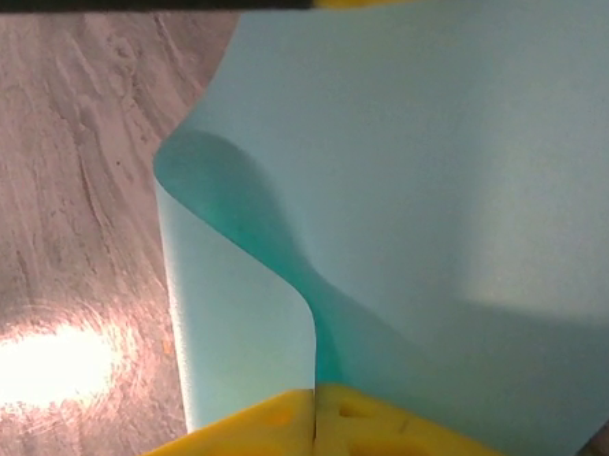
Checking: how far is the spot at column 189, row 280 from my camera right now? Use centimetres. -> 12.7 centimetres
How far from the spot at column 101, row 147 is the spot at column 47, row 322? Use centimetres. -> 7.0 centimetres
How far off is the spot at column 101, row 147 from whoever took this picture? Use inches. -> 6.2 inches
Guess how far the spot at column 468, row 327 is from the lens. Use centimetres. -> 8.3 centimetres
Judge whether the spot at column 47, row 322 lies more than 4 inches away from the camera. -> yes
